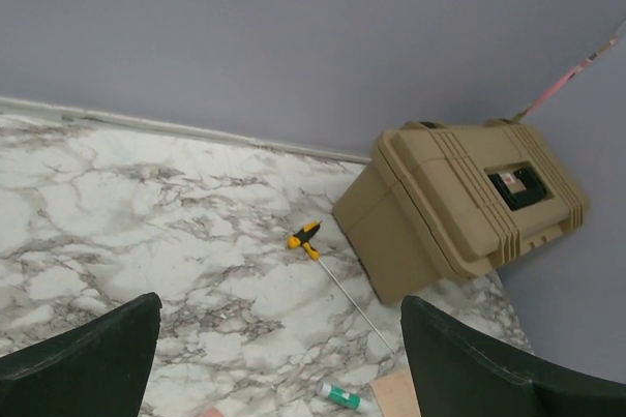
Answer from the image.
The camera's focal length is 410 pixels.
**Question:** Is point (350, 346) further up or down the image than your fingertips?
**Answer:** In the image, point (350, 346) appears further down.

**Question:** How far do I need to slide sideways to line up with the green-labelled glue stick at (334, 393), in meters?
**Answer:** 0.056m right, roughly.

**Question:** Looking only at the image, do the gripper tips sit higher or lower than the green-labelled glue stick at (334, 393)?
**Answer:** The gripper tips are higher in the image.

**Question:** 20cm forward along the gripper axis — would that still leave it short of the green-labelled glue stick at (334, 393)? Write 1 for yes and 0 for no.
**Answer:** 0

